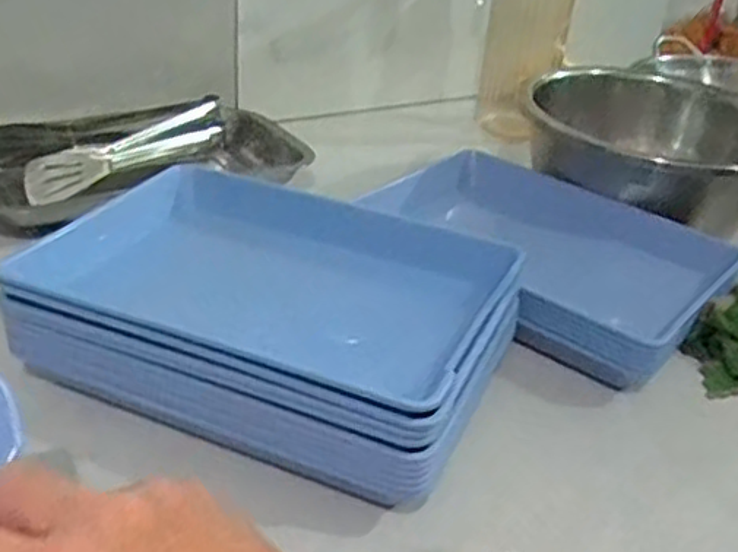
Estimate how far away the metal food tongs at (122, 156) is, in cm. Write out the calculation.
Opposite edges: (23, 188), (222, 121)
Real size ≈ 19.0 cm
Apparent size = sqrt((222 - 23)^2 + (188 - 121)^2) = 210 px
Focal length ≈ 840 px
Distance from the camera = focal length * real size / apparent size = 840 * 19.0 / 210 = 76.0 cm
